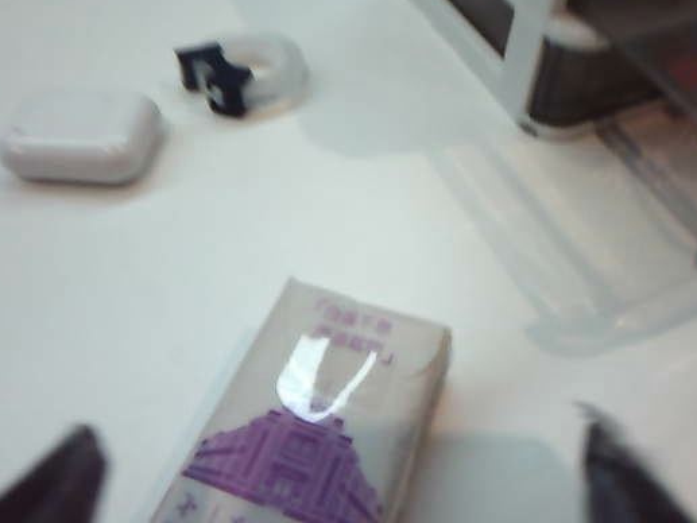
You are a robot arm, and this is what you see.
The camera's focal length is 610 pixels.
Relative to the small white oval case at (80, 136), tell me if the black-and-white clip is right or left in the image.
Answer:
right
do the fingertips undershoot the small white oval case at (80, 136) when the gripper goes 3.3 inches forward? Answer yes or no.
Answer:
yes
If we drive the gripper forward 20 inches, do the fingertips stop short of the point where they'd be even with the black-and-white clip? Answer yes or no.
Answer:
no
